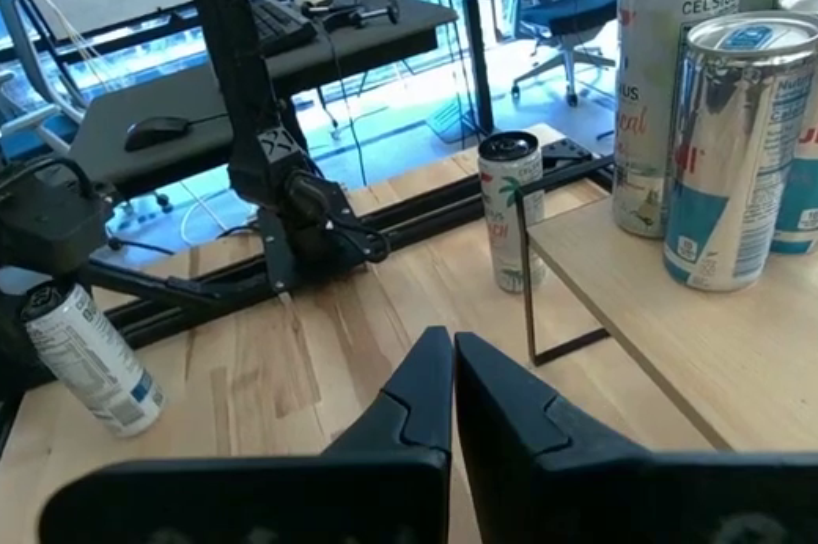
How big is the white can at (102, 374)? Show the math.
Real size ≈ 16.2 cm
Edge pixels: (33, 288), (145, 428)
Size in pixels = √((145 − 33)² + (428 − 288)²) = 179 px
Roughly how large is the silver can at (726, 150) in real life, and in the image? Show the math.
Real size ≈ 14.0 cm
Edge pixels: (691, 285), (763, 12)
Size in pixels = √((763 − 691)² + (285 − 12)²) = 282 px
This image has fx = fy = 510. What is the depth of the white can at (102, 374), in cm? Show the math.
Distance = focal length × real size ÷ size in pixels = 510 × 16.2 ÷ 179 = 46.2 cm
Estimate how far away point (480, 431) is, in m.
0.080
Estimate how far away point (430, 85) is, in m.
3.401
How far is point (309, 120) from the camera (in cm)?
330.9
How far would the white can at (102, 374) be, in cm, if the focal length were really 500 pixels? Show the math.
Distance = focal length × real size ÷ size in pixels = 500 × 16.2 ÷ 179 = 45.3 cm
